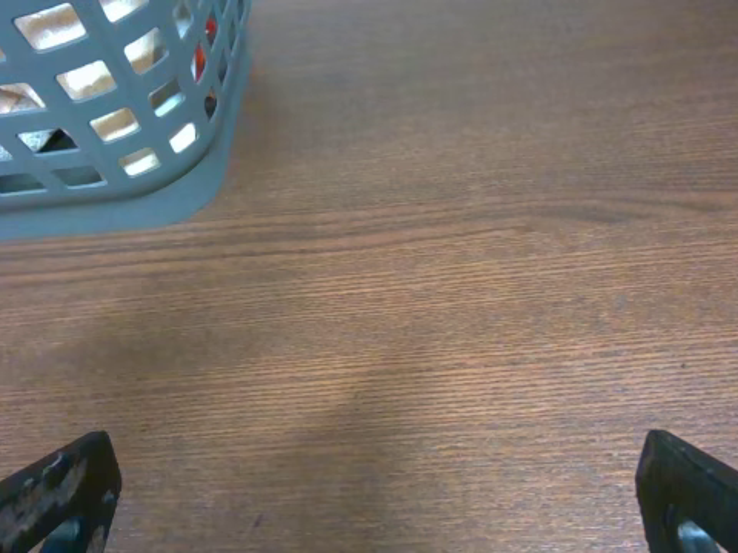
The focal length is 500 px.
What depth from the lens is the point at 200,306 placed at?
0.831 feet

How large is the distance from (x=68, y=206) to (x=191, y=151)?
0.257 ft

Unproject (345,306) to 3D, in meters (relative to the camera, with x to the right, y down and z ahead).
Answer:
(-0.011, 0.014, 0.242)

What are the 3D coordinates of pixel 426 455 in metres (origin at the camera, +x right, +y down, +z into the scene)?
(0.023, 0.071, 0.196)

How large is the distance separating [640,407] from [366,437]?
4.35 inches

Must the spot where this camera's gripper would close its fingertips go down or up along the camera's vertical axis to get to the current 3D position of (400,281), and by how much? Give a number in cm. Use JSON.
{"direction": "up", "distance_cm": 3.2}

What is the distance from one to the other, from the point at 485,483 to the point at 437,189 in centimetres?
15.8

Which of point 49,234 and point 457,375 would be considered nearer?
point 457,375

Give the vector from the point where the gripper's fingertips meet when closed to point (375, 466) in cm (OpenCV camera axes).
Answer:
(0.0, 4.0, 10.2)

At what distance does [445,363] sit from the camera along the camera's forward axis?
0.218 metres

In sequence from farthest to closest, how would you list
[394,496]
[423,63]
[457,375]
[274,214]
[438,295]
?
[423,63]
[274,214]
[438,295]
[457,375]
[394,496]

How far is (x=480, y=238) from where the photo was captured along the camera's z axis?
0.256m

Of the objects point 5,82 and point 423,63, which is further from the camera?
point 423,63

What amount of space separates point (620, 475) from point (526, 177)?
16.1cm

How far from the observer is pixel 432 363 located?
0.718ft

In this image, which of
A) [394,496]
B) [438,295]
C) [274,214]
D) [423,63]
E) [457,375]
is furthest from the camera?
[423,63]

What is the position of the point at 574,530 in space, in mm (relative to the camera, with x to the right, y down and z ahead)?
(73, 90, 174)

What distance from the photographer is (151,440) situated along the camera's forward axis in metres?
0.215

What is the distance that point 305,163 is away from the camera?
1.008 ft

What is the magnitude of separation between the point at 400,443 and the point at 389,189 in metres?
0.144

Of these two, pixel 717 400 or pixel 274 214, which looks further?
pixel 274 214

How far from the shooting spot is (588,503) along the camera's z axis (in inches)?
7.04

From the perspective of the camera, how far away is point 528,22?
0.372m

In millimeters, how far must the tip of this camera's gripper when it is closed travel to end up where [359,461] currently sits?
111

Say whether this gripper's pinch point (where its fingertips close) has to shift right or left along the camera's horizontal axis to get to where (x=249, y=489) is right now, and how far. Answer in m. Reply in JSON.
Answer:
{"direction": "left", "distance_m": 0.049}

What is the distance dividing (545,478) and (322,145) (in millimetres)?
226

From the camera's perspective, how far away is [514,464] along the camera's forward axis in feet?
0.623
